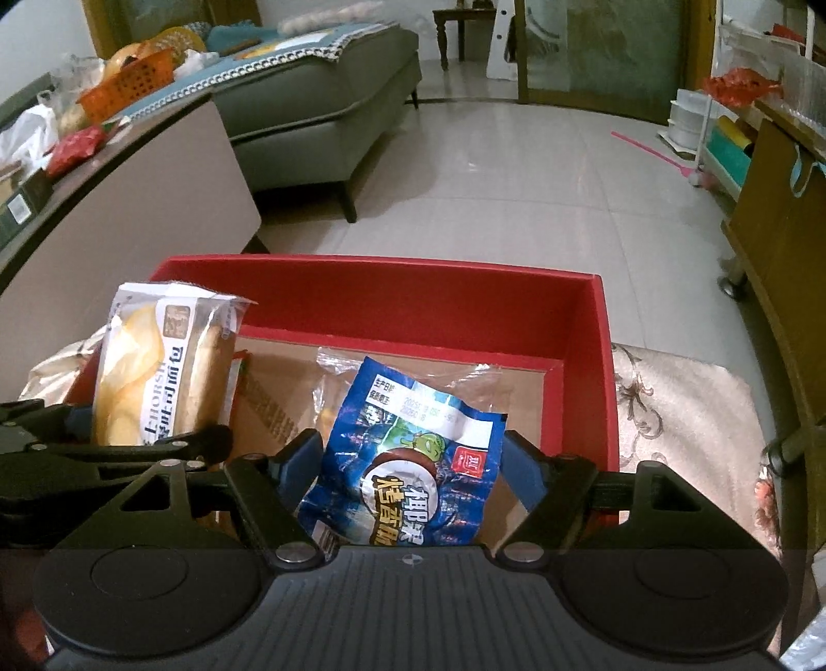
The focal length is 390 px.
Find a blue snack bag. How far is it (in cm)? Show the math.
Location: (411, 457)
Edges: (328, 441), (483, 505)
Apparent size = sqrt((483 - 328)^2 + (505 - 441)^2) = 168 px
True size: about 5.9 cm
Distance from the camera = focal length * true size / apparent size = 390 * 5.9 / 168 = 13.7 cm
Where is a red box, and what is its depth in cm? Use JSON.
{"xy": [448, 310], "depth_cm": 20.8}
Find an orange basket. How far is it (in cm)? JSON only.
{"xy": [142, 78], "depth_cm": 60.9}
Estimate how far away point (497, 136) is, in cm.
107.1
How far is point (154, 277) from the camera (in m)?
0.222
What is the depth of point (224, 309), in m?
0.170
